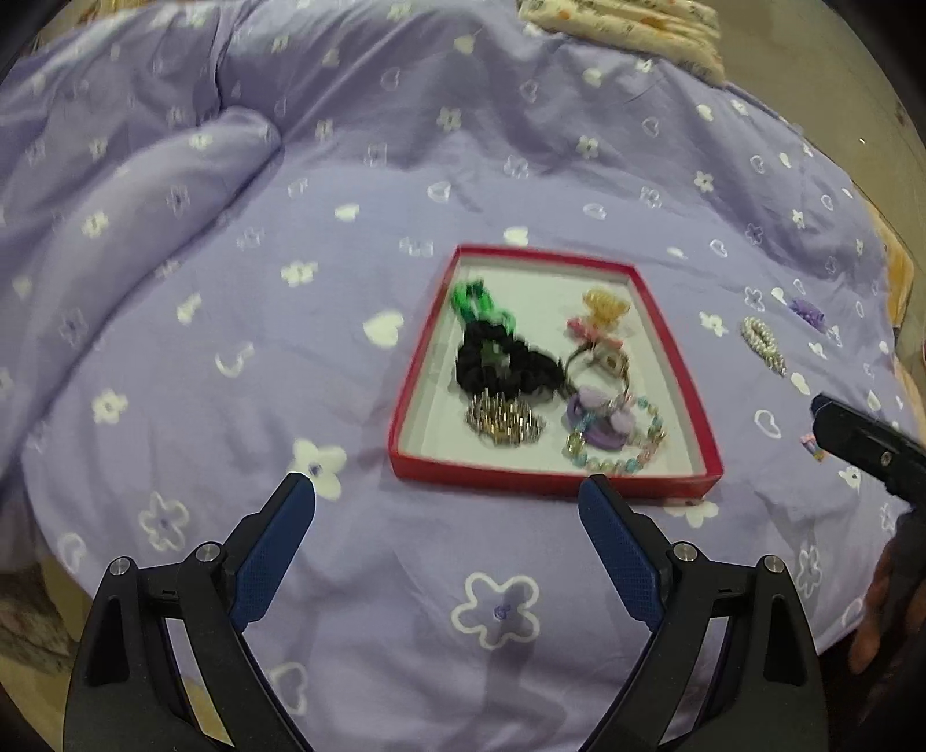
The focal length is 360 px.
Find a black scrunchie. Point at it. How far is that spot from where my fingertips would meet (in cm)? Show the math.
Where the fingertips would meet: at (446, 474), depth ≈ 13.1 cm
Black scrunchie: at (532, 372), depth ≈ 25.8 cm
Forward = object depth − fingertip depth = 25.8 − 13.1 = 12.7 cm
Right of the fingertips ≈ 6.3 cm
Down from the fingertips ≈ -4.1 cm
Total distance = √(forward² + right² + down²) = √(12.7² + 6.3² + (-4.1)²) = 14.8 cm
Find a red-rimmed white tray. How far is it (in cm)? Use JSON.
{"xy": [541, 286], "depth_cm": 37.4}
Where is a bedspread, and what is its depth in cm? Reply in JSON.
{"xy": [239, 196], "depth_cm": 50.6}
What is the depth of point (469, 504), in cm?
19.3
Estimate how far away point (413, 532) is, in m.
0.183
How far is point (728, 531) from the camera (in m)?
0.158
